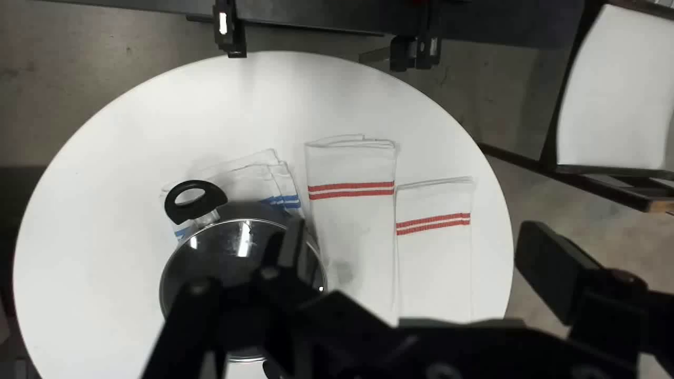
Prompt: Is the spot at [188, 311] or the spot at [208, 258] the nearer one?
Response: spot at [188, 311]

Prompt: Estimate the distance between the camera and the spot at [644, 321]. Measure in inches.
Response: 3.9

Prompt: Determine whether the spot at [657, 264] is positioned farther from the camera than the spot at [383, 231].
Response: yes

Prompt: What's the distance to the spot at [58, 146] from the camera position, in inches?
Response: 52.7

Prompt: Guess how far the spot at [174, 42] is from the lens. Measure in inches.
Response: 50.6

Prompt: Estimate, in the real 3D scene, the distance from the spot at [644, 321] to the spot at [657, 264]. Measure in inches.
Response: 99.1

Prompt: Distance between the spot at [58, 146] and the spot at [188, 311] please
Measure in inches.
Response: 61.5

